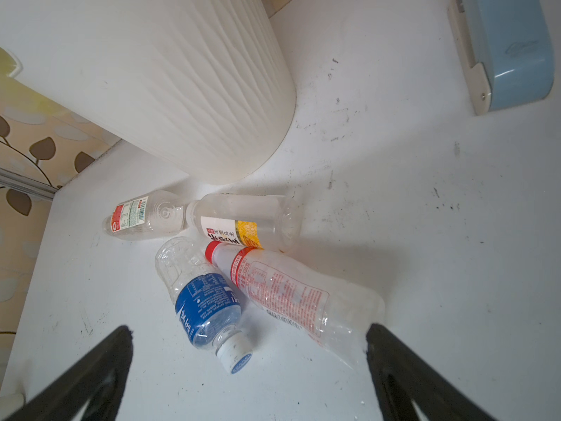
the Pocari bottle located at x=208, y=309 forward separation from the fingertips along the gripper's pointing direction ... 4.2 inches
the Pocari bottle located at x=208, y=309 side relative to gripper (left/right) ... Left
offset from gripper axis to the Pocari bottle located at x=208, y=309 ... 1.6 inches left, 4.3 inches down
